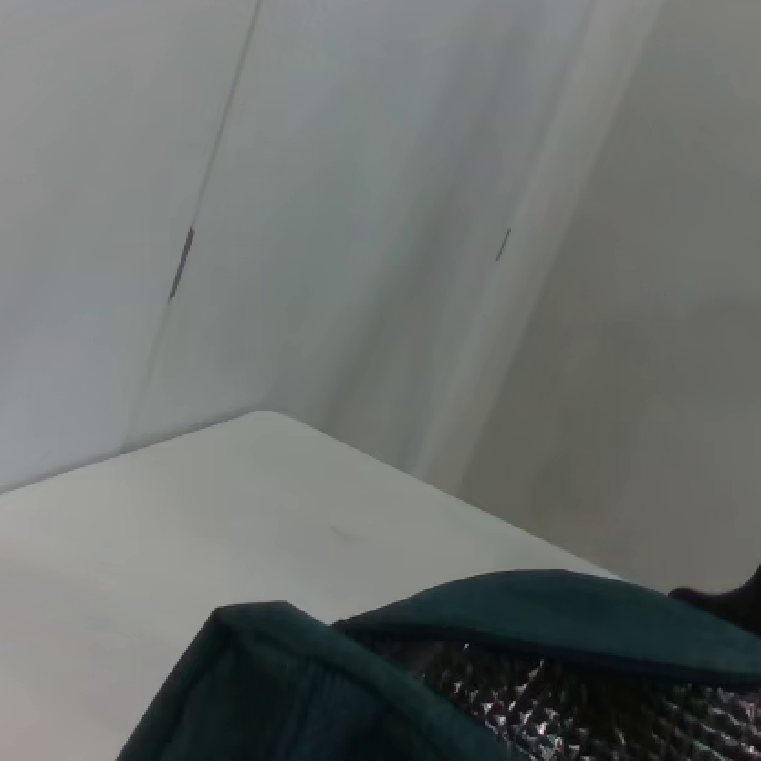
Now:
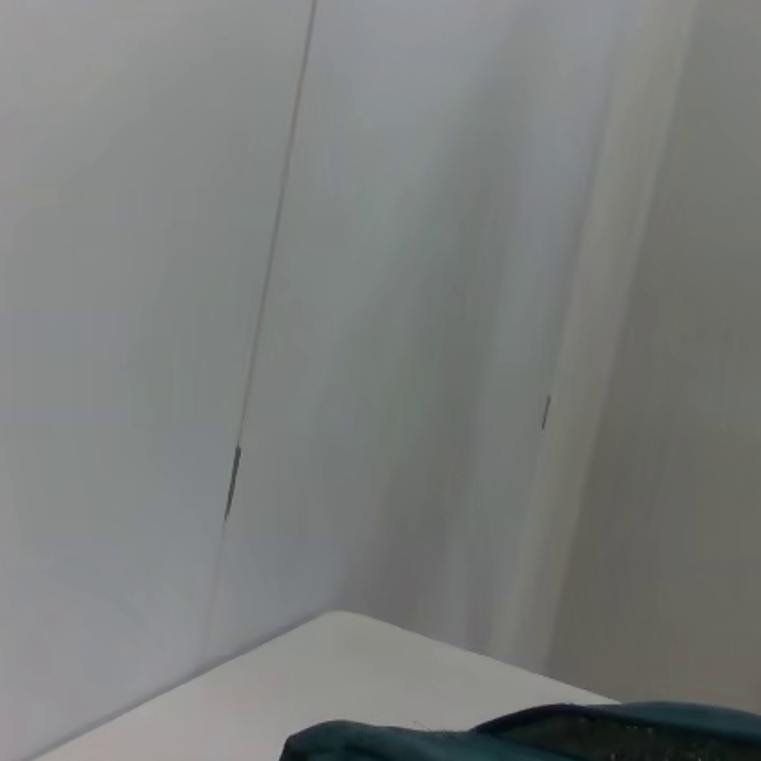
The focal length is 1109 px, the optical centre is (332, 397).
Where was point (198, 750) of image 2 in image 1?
[112, 526]
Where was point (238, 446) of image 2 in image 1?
[190, 228]
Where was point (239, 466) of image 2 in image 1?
[189, 250]
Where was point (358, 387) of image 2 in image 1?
[322, 188]
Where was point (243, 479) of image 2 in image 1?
[191, 264]
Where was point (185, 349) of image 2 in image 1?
[148, 114]
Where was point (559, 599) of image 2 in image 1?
[480, 432]
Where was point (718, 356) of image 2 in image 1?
[681, 215]
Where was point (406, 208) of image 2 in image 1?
[401, 1]
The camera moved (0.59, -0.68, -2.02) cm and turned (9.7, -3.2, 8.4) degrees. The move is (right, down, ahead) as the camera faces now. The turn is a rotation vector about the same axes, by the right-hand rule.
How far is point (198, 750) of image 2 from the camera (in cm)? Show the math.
In image 1: (112, 526)
Lens distortion: small
With the camera's turn undone = (112, 526) rotated by (-9.7, 3.2, -8.4) degrees = (204, 747)
Shift in x = 204 - 198 = 6 px, too small to triangulate
Estimated depth ≈ 61.3 cm
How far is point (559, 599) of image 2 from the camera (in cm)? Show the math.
In image 1: (480, 432)
Lens distortion: small
With the camera's turn undone = (480, 432) rotated by (-9.7, 3.2, -8.4) degrees = (564, 596)
Shift in x = 564 - 559 = 5 px, too small to triangulate
Estimated depth ≈ 179.0 cm
